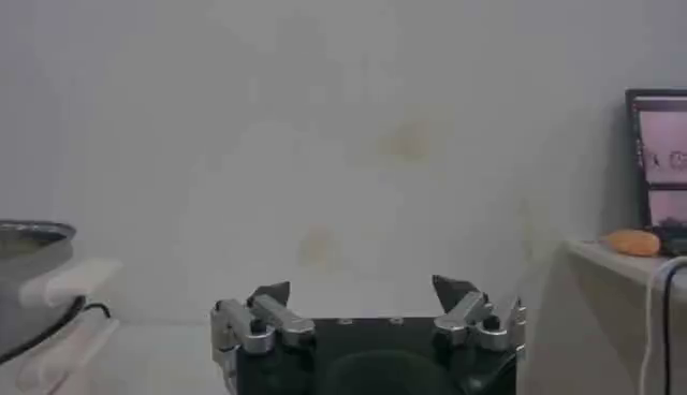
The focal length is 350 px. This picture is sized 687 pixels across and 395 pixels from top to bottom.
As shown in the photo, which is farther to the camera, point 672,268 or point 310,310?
point 310,310

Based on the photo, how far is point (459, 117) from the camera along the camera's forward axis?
0.595 metres

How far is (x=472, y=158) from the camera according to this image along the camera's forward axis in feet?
1.987

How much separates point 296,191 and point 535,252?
444 millimetres

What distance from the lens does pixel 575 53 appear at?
59.3 centimetres

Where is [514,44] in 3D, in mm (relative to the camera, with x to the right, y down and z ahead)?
(285, -266, 585)

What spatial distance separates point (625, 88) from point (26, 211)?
3.472ft

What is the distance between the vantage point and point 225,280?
0.611 m

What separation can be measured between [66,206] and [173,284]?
224 millimetres

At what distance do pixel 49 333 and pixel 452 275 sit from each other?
21.94 inches

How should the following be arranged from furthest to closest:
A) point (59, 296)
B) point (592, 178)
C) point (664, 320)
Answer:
point (592, 178) → point (664, 320) → point (59, 296)

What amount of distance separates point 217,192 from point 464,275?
1.503 ft

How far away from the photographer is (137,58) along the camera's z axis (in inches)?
22.03

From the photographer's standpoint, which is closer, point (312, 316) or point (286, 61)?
point (286, 61)

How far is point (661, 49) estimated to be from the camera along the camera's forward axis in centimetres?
60.1

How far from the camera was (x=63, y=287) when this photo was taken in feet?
0.912

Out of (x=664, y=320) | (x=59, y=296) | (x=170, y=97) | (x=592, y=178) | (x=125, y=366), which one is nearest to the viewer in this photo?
(x=59, y=296)

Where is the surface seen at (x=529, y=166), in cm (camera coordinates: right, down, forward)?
(32.4, -6.3, 61.4)

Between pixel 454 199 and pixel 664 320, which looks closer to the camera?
pixel 664 320

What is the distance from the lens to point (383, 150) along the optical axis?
1.953 feet

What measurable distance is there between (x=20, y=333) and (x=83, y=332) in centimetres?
5.4

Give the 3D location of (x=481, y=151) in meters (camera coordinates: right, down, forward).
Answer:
(0.235, -0.088, 0.605)

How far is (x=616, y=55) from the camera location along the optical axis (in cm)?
59.7
